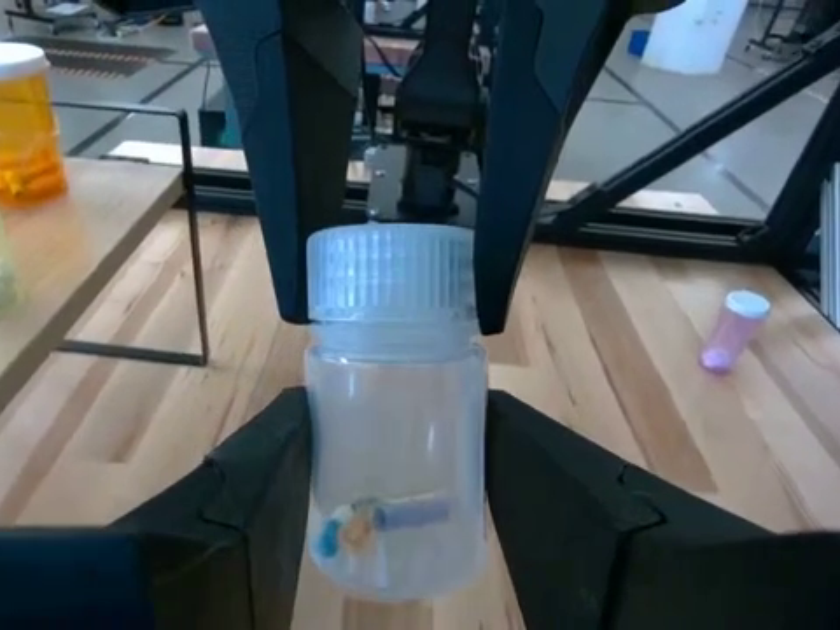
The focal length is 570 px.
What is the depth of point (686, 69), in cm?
397.1
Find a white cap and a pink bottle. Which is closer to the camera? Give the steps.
White cap: at (391, 270), depth ~ 9.4 cm
Pink bottle: at (744, 312), depth ~ 39.7 cm
Comparison: 9.4 < 39.7
Closer: white cap
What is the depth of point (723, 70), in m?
4.00
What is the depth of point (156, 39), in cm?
429.1
